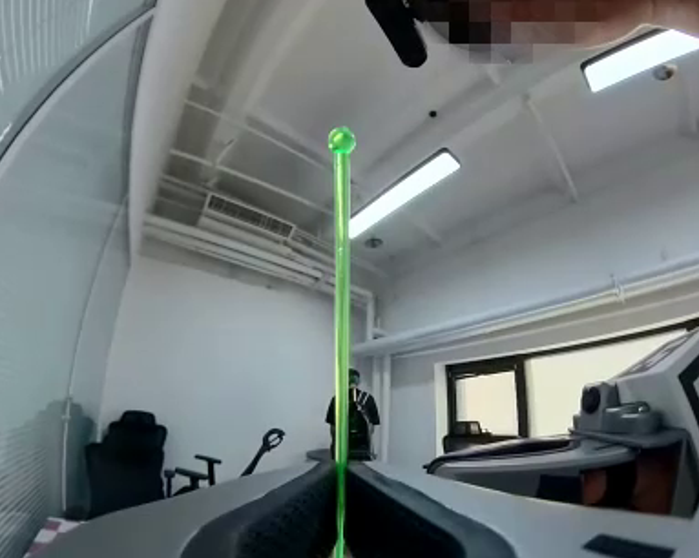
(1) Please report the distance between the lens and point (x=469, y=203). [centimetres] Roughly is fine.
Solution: 272 centimetres
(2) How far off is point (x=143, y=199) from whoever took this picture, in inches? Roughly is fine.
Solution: 71 inches
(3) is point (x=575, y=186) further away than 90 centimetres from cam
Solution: yes
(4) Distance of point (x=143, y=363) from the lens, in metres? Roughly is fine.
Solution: 2.01 metres
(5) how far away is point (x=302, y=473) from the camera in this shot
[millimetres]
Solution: 83 millimetres
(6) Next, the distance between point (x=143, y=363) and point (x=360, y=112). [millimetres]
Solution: 2778 millimetres
